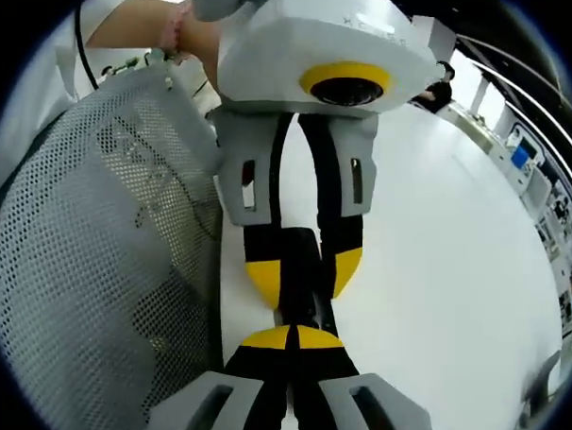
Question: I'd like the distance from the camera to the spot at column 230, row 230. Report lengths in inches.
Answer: ~7.1 inches

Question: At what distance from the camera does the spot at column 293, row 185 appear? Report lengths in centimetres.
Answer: ~22.7 centimetres

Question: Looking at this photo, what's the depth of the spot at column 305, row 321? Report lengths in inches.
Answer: ~4.9 inches

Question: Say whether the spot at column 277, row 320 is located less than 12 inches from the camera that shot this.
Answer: yes

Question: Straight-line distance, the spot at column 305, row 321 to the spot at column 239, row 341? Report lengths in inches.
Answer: ~2.0 inches

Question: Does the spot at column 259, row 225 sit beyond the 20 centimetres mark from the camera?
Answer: no

